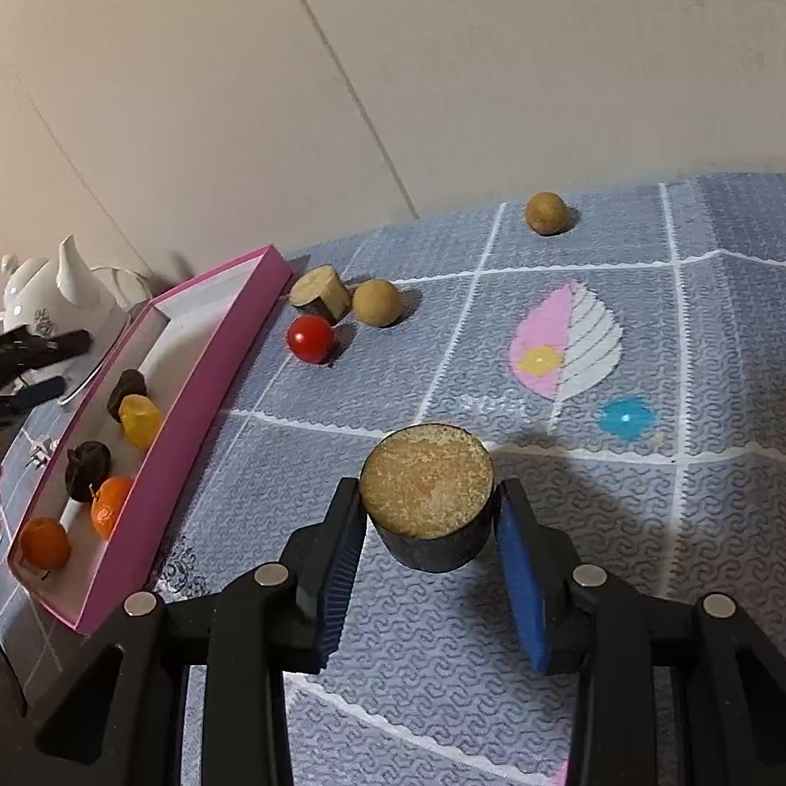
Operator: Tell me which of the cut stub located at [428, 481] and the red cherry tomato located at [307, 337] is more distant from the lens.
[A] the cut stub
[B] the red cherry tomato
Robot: [B]
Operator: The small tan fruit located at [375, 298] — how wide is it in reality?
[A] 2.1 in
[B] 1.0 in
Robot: [B]
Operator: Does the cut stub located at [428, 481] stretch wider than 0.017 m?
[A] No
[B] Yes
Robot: [B]
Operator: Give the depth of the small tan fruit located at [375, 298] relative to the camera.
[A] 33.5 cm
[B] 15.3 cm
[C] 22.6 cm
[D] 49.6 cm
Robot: [C]
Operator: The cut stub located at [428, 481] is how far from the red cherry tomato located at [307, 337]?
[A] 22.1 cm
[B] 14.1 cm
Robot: [B]
